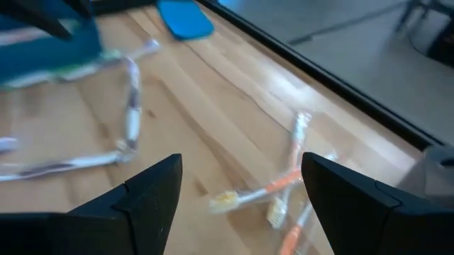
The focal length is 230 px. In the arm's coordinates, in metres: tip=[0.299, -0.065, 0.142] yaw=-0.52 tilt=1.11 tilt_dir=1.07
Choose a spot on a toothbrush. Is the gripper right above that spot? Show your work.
Toothbrush: at (291, 240)
Going straight down, the gripper lands at: (240, 254)
Error right in the picture ~ 0.051 m
Error up in the picture ~ 0.012 m
Picture right, in the arm's axes = (cos(yaw), sin(yaw)) = (cos(-0.52), sin(-0.52)) = (0.868, -0.497)
Picture up, in the arm's axes = (-sin(yaw), cos(yaw)) = (0.497, 0.868)
Move = error right * picture right + error up * picture up = 0.051 * (0.868, -0.497) + 0.012 * (0.497, 0.868) = (0.050, -0.015) m
Goal = tip + move = (0.299, -0.065) + (0.050, -0.015) = (0.349, -0.080) m
Length of the move = sqrt(0.050**2 + (-0.015)**2) = 0.052 m
Lined up (within 0.02 m)? 0.052 >= 0.02, so no
